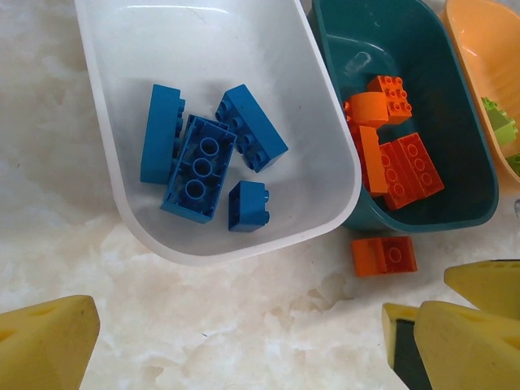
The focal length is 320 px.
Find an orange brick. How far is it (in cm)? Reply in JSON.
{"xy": [378, 256], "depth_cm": 27.2}
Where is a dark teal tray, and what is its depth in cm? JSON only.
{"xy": [369, 38], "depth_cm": 36.1}
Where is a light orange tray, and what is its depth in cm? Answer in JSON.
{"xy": [483, 28], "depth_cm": 42.0}
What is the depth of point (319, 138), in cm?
25.6
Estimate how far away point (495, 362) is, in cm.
6.5
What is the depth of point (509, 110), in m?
0.432
